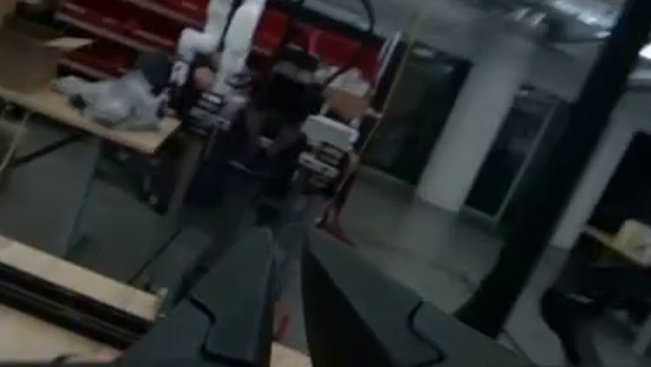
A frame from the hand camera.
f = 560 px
Prompt: I'd like the distance from the camera to the point at (85, 326). Measure in metres. No need to be exact.
Response: 0.8

Prompt: please estimate depth for the point at (418, 116)
Measure in metres. No need to be exact.
Response: 5.2

Prompt: The point at (489, 85): more than 11 metres from the lens or not? (Y/N)
Response: N

Prompt: What depth would a depth sensor at the camera report for the point at (509, 180)? Measure in metres. No need to be exact.
Response: 5.4

